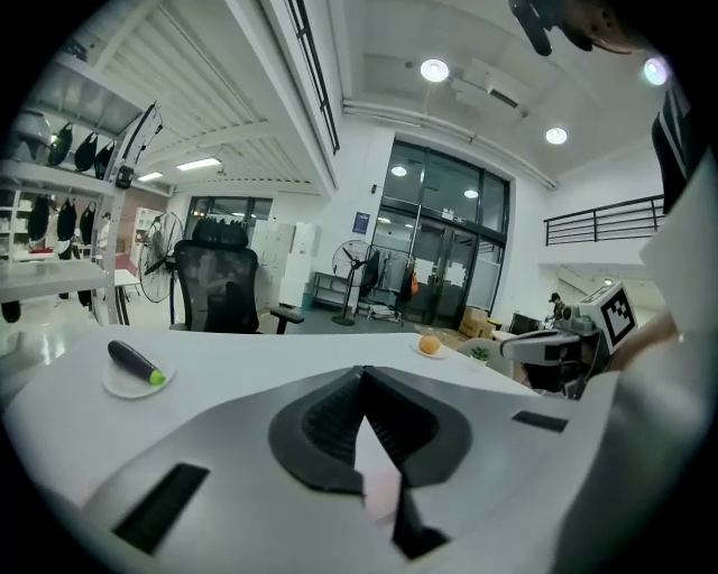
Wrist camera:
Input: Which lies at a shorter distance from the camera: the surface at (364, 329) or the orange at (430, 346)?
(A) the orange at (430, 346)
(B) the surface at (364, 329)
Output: A
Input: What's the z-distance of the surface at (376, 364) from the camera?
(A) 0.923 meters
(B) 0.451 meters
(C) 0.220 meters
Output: B
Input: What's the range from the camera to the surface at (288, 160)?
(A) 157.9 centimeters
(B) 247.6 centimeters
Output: B
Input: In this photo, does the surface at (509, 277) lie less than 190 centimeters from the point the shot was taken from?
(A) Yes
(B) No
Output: B
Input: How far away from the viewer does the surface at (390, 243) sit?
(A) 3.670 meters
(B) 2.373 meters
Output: A
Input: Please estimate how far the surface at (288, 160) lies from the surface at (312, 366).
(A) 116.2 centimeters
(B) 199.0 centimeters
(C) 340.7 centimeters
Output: C
